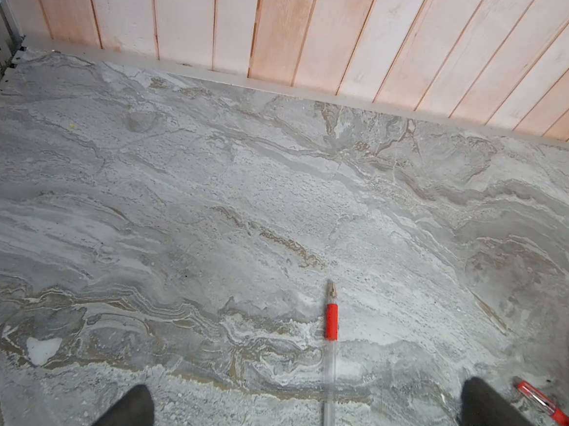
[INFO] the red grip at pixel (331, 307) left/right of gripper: right
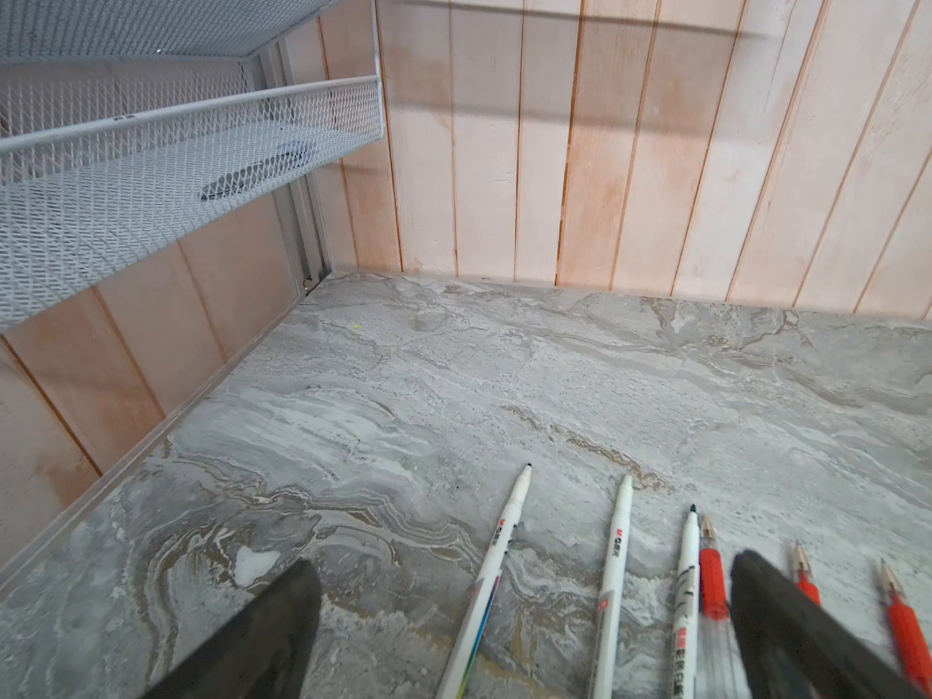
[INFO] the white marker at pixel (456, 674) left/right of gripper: left
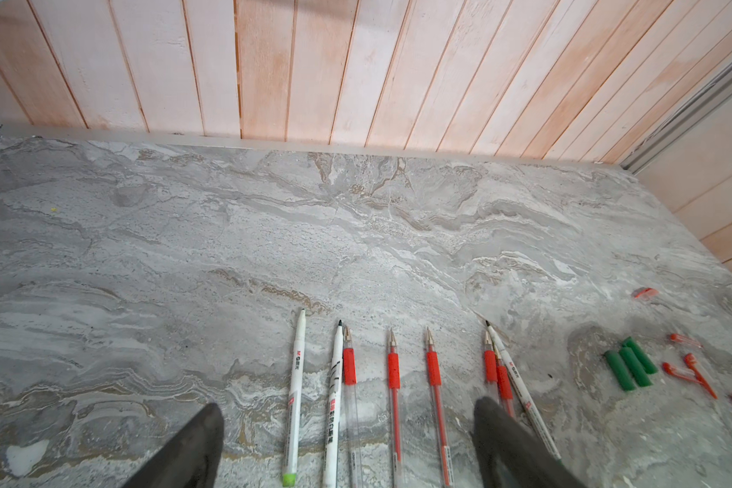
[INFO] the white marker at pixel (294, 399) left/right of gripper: left
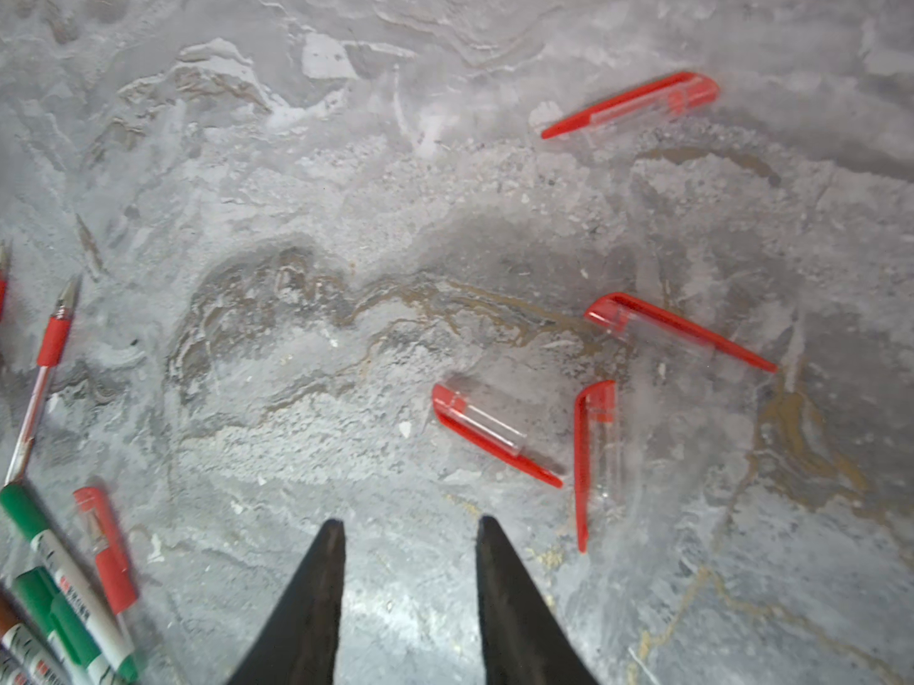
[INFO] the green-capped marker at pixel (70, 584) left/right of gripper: left
